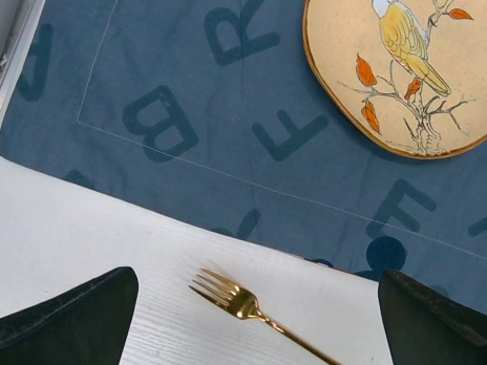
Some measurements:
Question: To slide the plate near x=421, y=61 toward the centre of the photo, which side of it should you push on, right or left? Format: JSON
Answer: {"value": "right"}

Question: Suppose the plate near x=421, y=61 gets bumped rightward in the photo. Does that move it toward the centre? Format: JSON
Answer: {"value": "no"}

